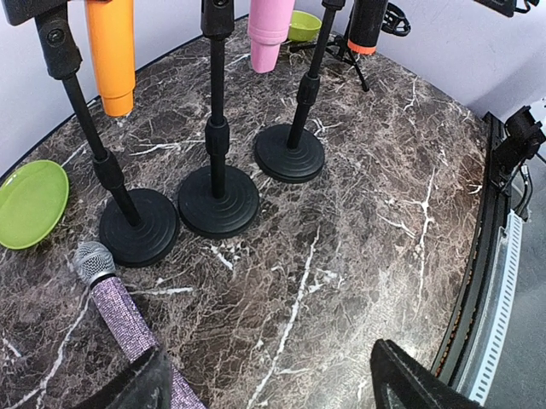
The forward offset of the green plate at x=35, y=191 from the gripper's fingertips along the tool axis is 10 inches.
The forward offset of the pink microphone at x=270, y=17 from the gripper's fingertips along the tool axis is 6 inches.
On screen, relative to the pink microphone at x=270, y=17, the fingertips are lower.
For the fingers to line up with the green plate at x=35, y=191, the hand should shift 14 inches left.
